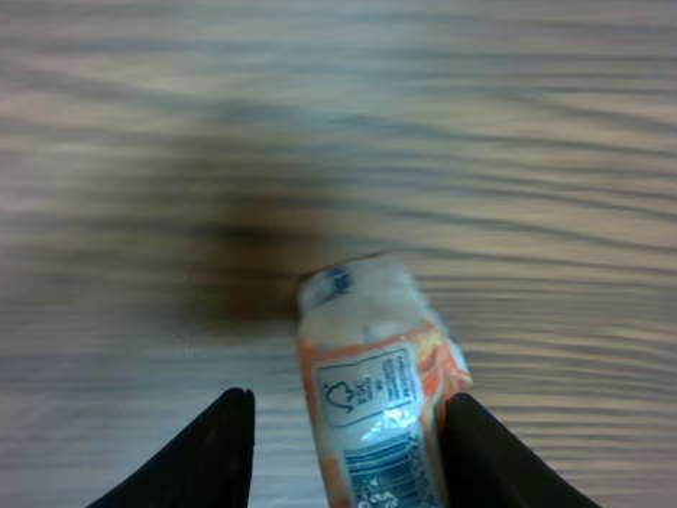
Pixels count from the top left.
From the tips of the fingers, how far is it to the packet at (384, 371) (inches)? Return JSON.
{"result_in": 0.8}
